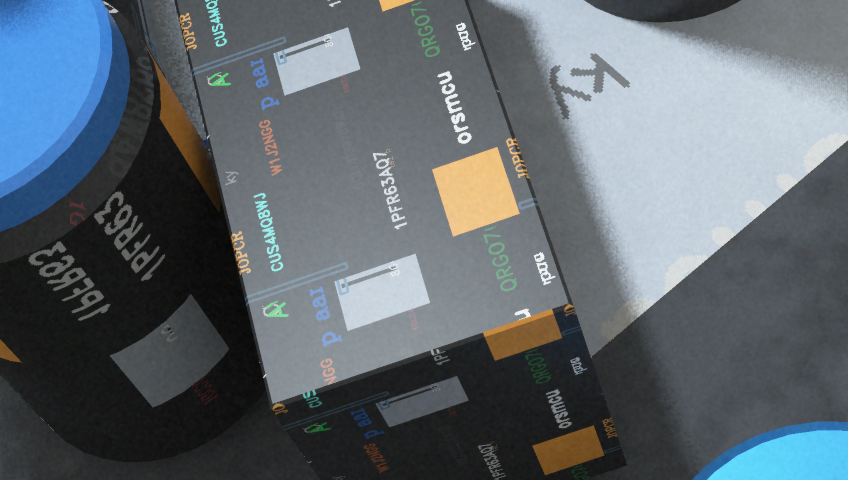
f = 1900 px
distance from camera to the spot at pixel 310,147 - 44.4 cm
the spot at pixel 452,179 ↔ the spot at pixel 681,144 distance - 11.8 cm
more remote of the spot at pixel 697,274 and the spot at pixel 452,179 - the spot at pixel 697,274
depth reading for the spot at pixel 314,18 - 46.3 cm
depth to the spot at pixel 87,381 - 46.7 cm
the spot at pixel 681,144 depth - 52.9 cm
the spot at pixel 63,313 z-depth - 43.9 cm
